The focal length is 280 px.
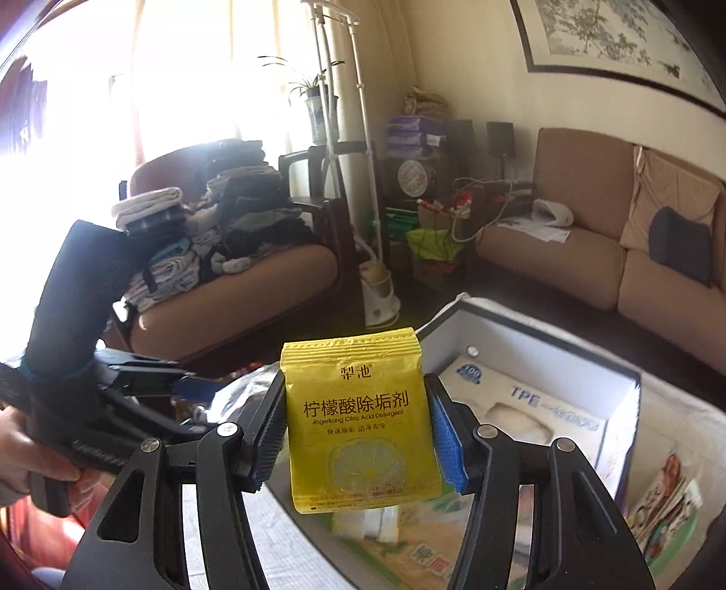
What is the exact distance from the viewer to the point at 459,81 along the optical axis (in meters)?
1.349

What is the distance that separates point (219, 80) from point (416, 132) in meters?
1.214

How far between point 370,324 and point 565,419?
100.1cm

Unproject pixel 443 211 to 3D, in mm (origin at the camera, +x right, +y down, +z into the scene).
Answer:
(415, -428, 1245)

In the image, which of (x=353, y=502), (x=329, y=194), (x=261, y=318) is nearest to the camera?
(x=353, y=502)

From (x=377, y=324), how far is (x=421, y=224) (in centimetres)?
59.1

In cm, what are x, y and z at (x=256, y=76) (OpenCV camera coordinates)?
(-52.6, -118.6, 104.5)

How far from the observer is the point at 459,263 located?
1.254 m

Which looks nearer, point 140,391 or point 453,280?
point 140,391

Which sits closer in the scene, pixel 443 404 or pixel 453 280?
pixel 443 404

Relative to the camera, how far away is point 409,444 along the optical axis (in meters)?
0.094

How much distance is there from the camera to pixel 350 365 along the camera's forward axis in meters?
0.106

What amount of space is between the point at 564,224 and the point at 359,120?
123.6 centimetres

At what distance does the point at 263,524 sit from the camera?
0.226m

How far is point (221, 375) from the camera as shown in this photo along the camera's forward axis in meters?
0.786

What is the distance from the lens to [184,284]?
722 millimetres

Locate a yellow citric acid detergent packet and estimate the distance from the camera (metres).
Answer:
[358, 417], 0.097 metres

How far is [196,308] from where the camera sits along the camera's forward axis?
2.266 feet
